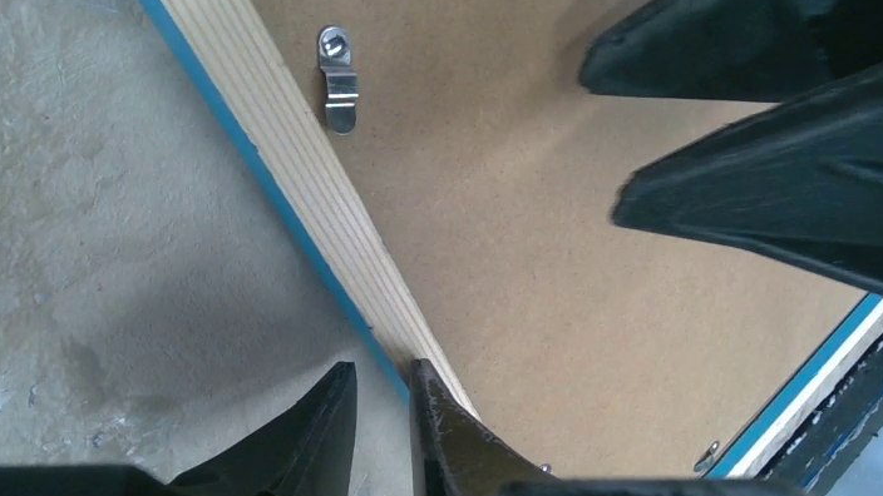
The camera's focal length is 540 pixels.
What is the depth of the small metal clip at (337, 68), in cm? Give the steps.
Actual span ≈ 2.3 cm
Edge pixels: (332, 25), (346, 133)
Apparent span = √((346 − 332)² + (133 − 25)²) = 109 px
Depth = focal length × actual span / apparent span = 540 × 2.3 / 109 = 11.4 cm
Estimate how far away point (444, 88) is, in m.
0.138
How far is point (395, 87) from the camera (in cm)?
13.1
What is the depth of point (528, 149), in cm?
16.0
